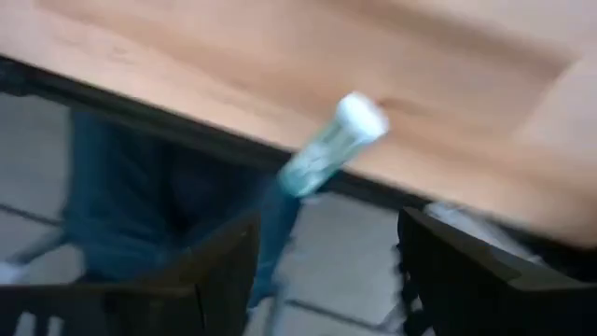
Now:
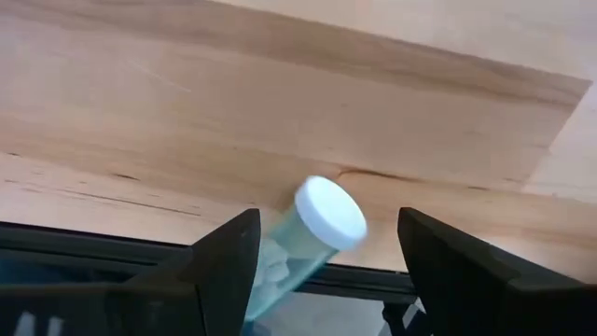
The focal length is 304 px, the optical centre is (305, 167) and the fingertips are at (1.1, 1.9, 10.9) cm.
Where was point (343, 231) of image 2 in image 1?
[367, 132]
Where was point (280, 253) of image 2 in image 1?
[326, 151]
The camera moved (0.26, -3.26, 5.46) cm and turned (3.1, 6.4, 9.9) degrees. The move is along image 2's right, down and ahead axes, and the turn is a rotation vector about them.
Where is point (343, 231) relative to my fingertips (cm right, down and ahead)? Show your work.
In image 1: (367, 132)
Lens distortion: small
Without the rotation = (367, 132) rotated by (-3.1, -6.4, -9.9) degrees = (327, 142)
Shift in y = 142 − 231 = -89 px
Pixels from centre = 142 − 167 = -25 px
Depth = (focal length × move down − pixels from centre × move ahead) / shift = (304 × (-3.26) − (-25) × 5.46) / (-89) = (-991.04 − (-136.5)) / (-89) = -854.54 / (-89) = 9.6 cm
Right of the camera = (x − centre x) × depth / focal length = (343 − 305) × 9.6 / 304 = 1.2 cm
Down from the camera = (y − centre y) × depth / focal length = (231 − 167) × 9.6 / 304 = 2.0 cm
From the fingertips = (right, down, depth) − fingertips = (1.2, 2.0, 9.6) − (1.1, 1.9, 10.9) = (0.1, 0.1, -1.3) cm
Between the fingers? yes
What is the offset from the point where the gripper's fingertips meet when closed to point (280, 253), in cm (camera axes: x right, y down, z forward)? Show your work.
In image 1: (326, 151)
Lens distortion: small
Without the rotation = (326, 151) rotated by (-3.1, -6.4, -9.9) degrees = (291, 167)
Shift in y = 167 − 253 = -86 px
Pixels from centre = 167 − 167 = 0 px
Depth = (focal length × move down − pixels from centre × move ahead) / shift = (304 × (-3.26) − 0 × 5.46) / (-86) = (-991.04 − 0) / (-86) = -991.04 / (-86) = 11.5 cm
Right of the camera = (x − centre x) × depth / focal length = (280 − 305) × 11.5 / 304 = -0.9 cm
Down from the camera = (y − centre y) × depth / focal length = (253 − 167) × 11.5 / 304 = 3.3 cm
From the fingertips = (right, down, depth) − fingertips = (-0.9, 3.3, 11.5) − (1.1, 1.9, 10.9) = (-2.0, 1.4, 0.6) cm
Between the fingers? maybe
